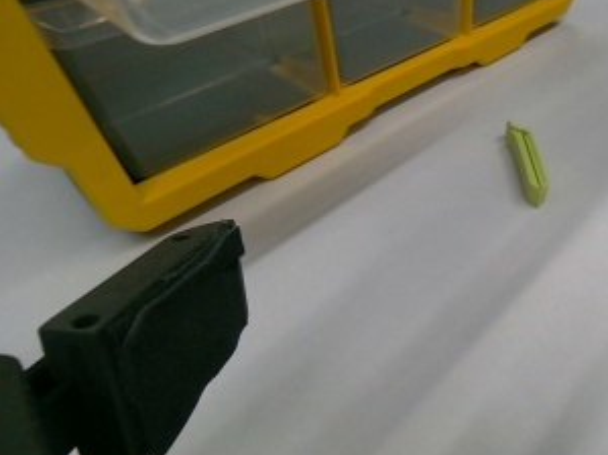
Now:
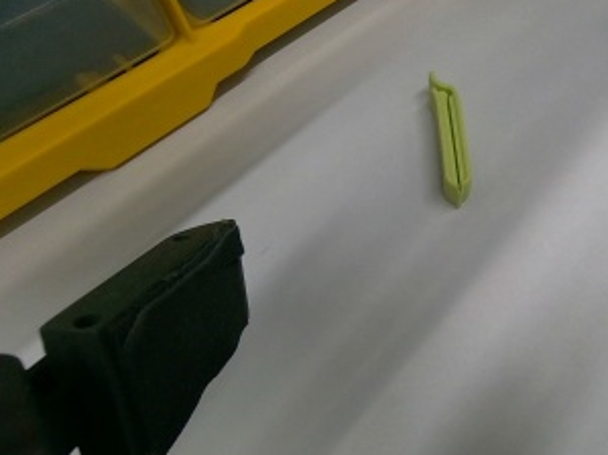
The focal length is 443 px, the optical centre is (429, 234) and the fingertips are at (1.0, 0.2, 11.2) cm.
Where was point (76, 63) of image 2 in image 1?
[254, 107]
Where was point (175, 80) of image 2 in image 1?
[324, 119]
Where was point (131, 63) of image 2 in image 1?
[293, 108]
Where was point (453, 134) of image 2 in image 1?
[530, 157]
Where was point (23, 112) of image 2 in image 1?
[217, 136]
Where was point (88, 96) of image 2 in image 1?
[262, 128]
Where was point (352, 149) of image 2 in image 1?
[451, 171]
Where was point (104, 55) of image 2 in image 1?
[274, 103]
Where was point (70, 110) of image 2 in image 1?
[249, 136]
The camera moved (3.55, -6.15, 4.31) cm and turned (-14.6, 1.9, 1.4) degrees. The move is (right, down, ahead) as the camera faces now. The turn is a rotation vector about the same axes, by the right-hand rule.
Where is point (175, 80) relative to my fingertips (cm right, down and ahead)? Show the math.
Same point in image 1: (324, 119)
Lens distortion: small
With the camera's turn undone = (324, 119) rotated by (14.6, -1.9, -1.4) degrees = (291, -12)
Shift in x = 291 - 175 = 116 px
Pixels from centre = 291 - 429 = -138 px
Depth = (focal length × move right - pixels from centre × move ahead) / shift = (443 × 3.55 - (-138) × 4.31) / 116 = (1572.65 - (-594.78)) / 116 = 2167.43 / 116 = 18.7 cm
Right of the camera = (x - centre x) × depth / focal length = (175 - 429) × 18.7 / 443 = -10.7 cm
Down from the camera = (y - centre y) × depth / focal length = (80 - 234) × 18.7 / 443 = -6.5 cm
From the fingertips = (right, down, depth) - fingertips = (-10.7, -6.5, 18.7) - (1.0, 0.2, 11.2) = (-11.7, -6.7, 7.5) cm
Between the fingers? no
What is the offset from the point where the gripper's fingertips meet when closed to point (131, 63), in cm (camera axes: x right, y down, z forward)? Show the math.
Same point in image 1: (293, 108)
Lens distortion: small
With the camera's turn undone = (293, 108) rotated by (14.6, -1.9, -1.4) degrees = (255, -25)
Shift in x = 255 - 131 = 124 px
Pixels from centre = 255 - 429 = -174 px
Depth = (focal length × move right - pixels from centre × move ahead) / shift = (443 × 3.55 - (-174) × 4.31) / 124 = (1572.65 - (-749.94)) / 124 = 2322.59 / 124 = 18.7 cm
Right of the camera = (x - centre x) × depth / focal length = (131 - 429) × 18.7 / 443 = -12.6 cm
Down from the camera = (y - centre y) × depth / focal length = (63 - 234) × 18.7 / 443 = -7.2 cm
From the fingertips = (right, down, depth) - fingertips = (-12.6, -7.2, 18.7) - (1.0, 0.2, 11.2) = (-13.6, -7.4, 7.5) cm
Between the fingers? no
